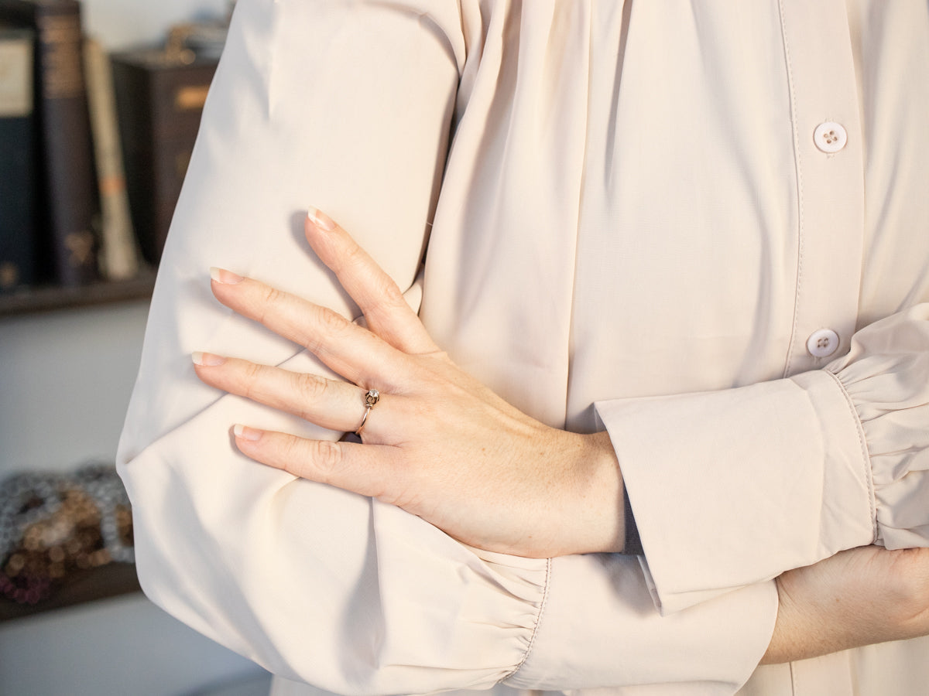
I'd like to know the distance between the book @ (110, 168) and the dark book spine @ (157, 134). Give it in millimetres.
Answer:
~46 mm
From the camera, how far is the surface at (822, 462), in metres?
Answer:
~0.593 m
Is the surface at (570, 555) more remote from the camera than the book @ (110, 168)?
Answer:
no
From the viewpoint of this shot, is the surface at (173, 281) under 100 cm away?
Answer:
yes
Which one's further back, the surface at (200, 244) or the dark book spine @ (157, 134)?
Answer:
the dark book spine @ (157, 134)
